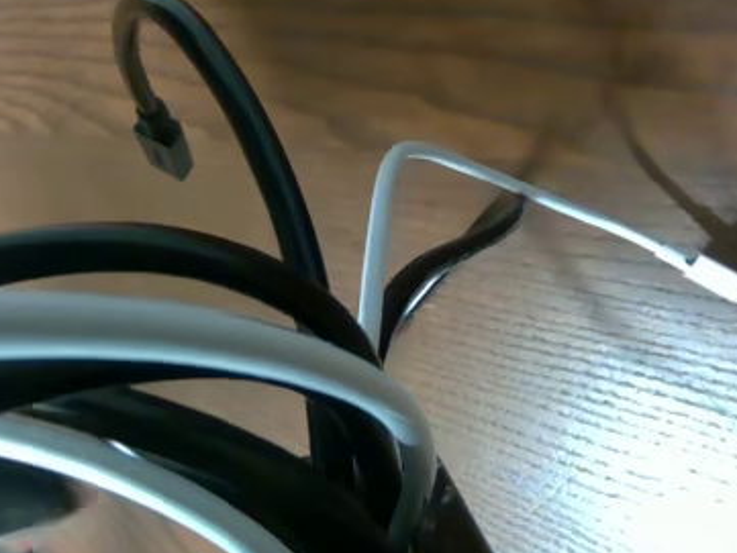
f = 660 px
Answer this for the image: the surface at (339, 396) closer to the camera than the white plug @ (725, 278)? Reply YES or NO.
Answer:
YES.
